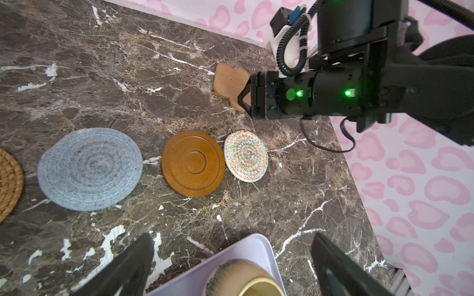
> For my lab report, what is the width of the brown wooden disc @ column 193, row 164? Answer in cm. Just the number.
10.6
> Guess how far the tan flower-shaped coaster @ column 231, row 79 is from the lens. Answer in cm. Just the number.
39.0
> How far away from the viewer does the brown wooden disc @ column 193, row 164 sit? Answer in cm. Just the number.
28.3
